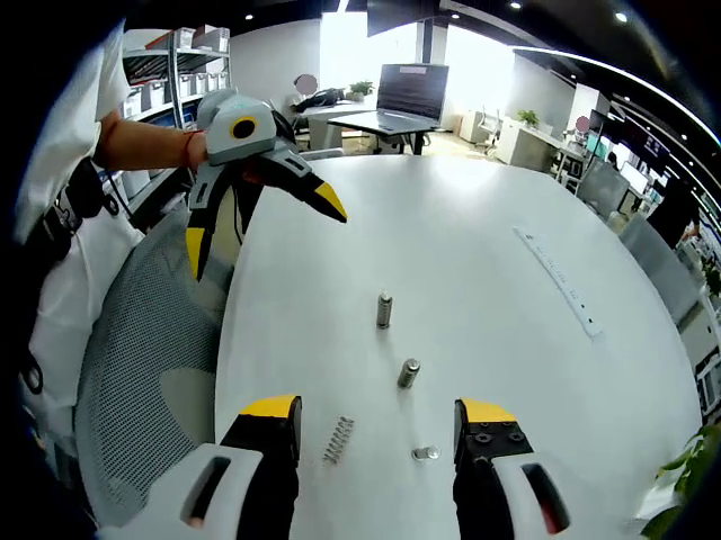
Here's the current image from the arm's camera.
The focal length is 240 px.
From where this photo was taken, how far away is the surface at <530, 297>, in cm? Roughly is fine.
Around 34 cm.

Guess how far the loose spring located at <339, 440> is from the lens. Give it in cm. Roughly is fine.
Roughly 21 cm.

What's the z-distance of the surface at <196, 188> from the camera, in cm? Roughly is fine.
Close to 18 cm.

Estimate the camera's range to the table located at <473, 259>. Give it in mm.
Maybe 388 mm.

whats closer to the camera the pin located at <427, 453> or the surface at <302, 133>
The pin located at <427, 453> is closest.

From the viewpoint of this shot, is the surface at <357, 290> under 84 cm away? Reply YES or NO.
YES

